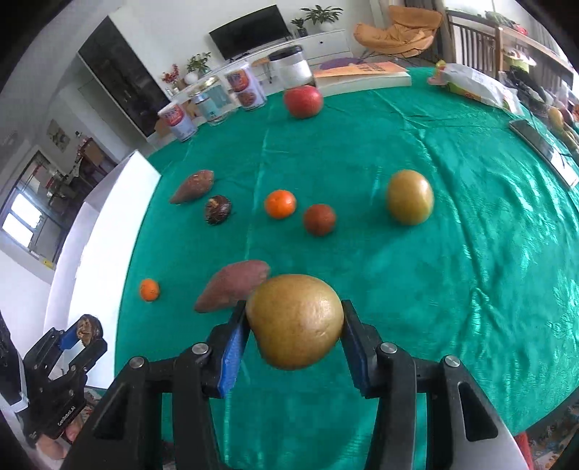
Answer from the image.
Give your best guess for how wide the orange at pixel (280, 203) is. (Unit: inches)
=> 1.4
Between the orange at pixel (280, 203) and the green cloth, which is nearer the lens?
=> green cloth
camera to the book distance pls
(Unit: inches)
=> 13.5
